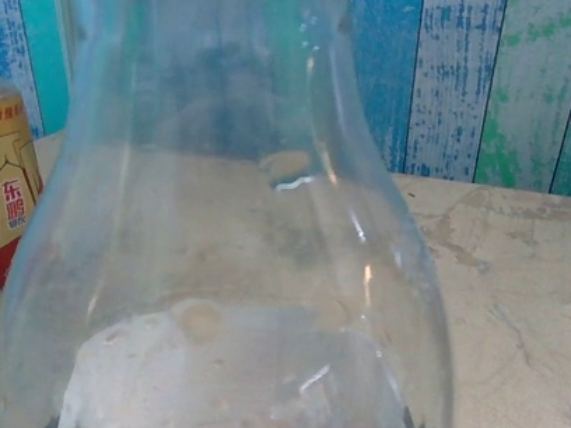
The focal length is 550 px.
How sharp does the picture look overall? Soft and slightly blurry
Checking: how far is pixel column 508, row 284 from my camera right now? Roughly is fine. 425 millimetres
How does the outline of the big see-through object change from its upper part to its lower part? Narrow above, flaring wider below
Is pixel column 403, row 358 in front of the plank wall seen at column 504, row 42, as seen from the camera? Yes
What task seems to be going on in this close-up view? The camera seems to be held close to a clear container, perhaps to grasp it, though no action is plain to see.
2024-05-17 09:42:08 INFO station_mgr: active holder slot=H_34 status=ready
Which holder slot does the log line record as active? The active holder slot is H_34.
